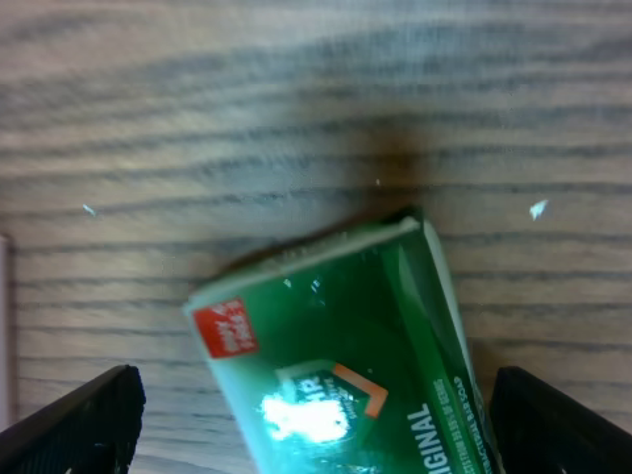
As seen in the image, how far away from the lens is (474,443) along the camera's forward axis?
0.285 ft

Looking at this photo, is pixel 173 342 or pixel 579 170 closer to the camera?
pixel 579 170

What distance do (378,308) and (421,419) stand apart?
0.080 feet

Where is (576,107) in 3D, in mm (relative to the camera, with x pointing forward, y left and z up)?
(96, -59, 29)

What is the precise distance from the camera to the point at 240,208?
0.109 m

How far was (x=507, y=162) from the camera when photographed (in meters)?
0.100

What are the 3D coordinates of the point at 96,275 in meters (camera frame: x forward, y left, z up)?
(0.117, 0.061, -0.011)

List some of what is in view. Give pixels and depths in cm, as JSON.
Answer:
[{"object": "small green cardboard packet", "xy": [327, 331], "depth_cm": 8.4}]

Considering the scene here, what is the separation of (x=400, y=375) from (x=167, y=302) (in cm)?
6.7

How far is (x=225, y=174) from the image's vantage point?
10.7 cm

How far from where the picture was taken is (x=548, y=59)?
0.310 feet

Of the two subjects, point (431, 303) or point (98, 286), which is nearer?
point (431, 303)

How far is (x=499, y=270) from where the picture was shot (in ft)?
0.349

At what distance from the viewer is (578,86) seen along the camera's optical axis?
3.75 inches

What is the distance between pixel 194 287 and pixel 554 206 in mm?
93

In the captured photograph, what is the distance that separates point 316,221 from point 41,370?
95mm

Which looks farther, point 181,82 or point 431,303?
point 181,82

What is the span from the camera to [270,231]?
0.109m
